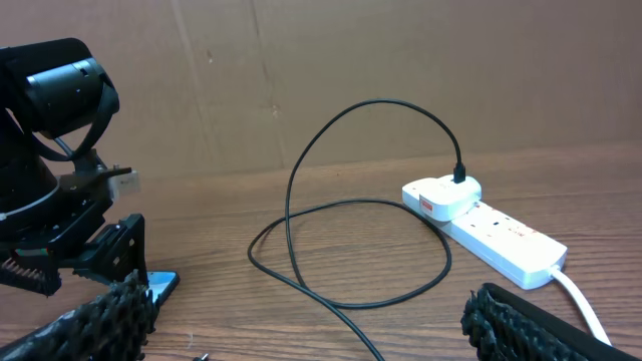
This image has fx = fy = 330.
* **the spot at pixel (427,310) camera distance:** 30 cm.
* **depth reading for the spot at pixel (119,300):** 8 cm.
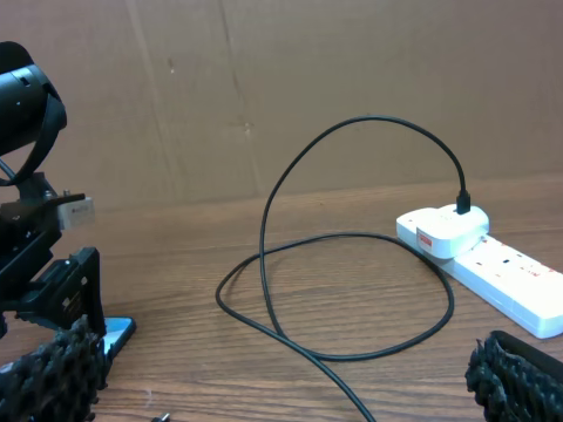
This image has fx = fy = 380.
* **the spot at pixel (14,369) camera distance:** 7 cm.
* **depth reading for the spot at pixel (47,356):** 8 cm.
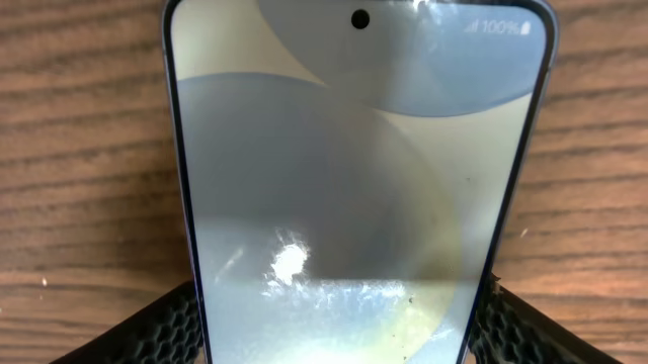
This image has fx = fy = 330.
* **the spot at pixel (513,157) camera distance:** 7 cm.
* **depth reading for the spot at pixel (32,159):** 8 cm.
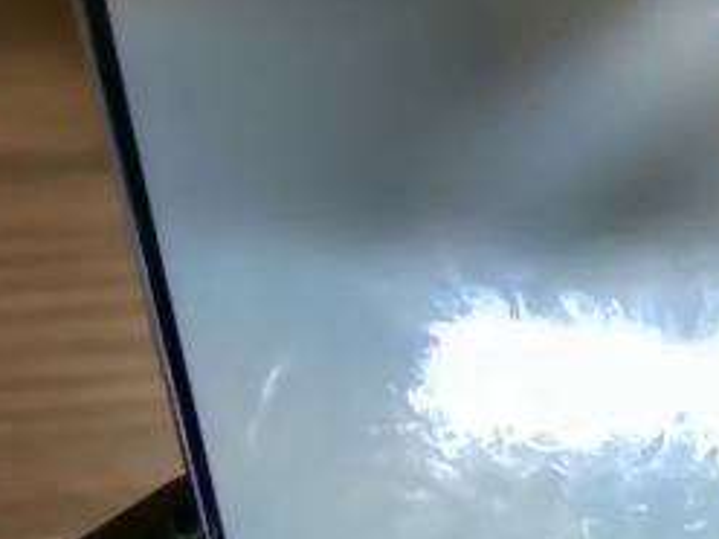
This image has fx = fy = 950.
* **the spot at pixel (302,50) camera distance:** 7 cm.
* **depth reading for the spot at pixel (569,302):** 7 cm.
